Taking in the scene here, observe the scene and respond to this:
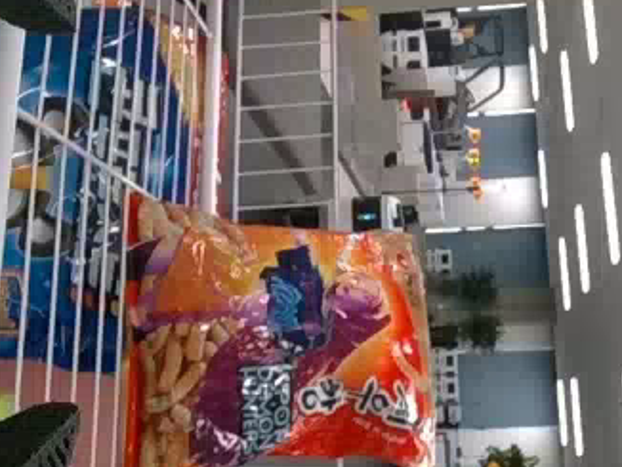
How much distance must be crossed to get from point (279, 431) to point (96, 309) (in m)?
0.16

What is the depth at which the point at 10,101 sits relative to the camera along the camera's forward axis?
0.33 m

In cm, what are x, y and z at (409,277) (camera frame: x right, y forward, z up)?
(6.8, 51.4, -3.0)

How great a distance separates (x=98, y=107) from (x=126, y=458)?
0.25m

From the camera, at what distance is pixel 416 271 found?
1.721 ft

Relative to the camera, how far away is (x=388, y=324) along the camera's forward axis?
0.48 metres

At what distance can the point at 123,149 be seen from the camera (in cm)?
54.3

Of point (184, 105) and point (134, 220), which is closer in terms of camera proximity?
point (134, 220)

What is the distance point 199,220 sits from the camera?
45.9cm

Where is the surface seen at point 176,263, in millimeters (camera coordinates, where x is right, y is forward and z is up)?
(-77, 444, -17)

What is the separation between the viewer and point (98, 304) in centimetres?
52.4

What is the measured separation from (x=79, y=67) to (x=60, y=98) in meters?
0.03

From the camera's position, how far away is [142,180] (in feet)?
1.78

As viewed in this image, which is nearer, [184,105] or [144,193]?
[144,193]

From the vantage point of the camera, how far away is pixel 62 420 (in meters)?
0.14

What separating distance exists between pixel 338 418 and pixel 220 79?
291mm

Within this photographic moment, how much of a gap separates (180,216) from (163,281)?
1.63 inches

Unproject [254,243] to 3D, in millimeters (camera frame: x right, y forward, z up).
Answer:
(-33, 464, -6)

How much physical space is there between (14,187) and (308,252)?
208 mm

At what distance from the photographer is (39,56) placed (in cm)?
53.7
